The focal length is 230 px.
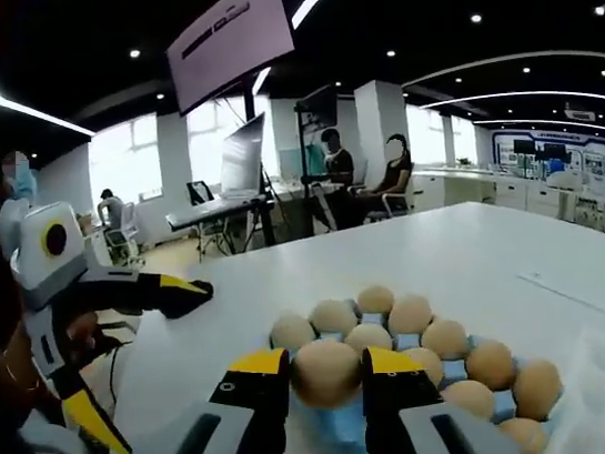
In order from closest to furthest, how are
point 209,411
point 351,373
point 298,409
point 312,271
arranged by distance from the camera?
point 209,411, point 351,373, point 298,409, point 312,271

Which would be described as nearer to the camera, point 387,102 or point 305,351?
point 305,351

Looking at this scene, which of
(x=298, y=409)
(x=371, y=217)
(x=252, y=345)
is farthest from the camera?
(x=371, y=217)

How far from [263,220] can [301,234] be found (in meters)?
1.613

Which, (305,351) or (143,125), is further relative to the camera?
(143,125)

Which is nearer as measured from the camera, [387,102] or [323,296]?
[323,296]

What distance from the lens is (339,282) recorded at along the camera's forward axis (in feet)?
1.190

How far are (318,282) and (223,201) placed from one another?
485 mm

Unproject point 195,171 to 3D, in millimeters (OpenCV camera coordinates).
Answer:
(-2103, -1099, 4187)

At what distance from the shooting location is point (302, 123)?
1.745 m

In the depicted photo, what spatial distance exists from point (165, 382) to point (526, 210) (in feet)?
9.294

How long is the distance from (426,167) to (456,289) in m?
5.722

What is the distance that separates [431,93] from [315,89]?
279.0 cm

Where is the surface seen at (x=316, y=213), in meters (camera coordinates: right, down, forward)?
(0.144, -0.134, 2.356)

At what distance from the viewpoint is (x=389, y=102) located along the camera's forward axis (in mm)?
3894

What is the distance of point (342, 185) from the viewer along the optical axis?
92.59 inches

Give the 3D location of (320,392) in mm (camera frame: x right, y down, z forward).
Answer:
(6, 76, 89)

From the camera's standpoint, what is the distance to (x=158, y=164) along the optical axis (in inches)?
154.55

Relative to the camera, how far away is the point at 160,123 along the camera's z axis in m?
3.772

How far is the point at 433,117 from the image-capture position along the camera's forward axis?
5073mm

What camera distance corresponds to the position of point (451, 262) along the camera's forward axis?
0.360 metres

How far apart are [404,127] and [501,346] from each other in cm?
496.7

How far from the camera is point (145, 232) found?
4017 mm
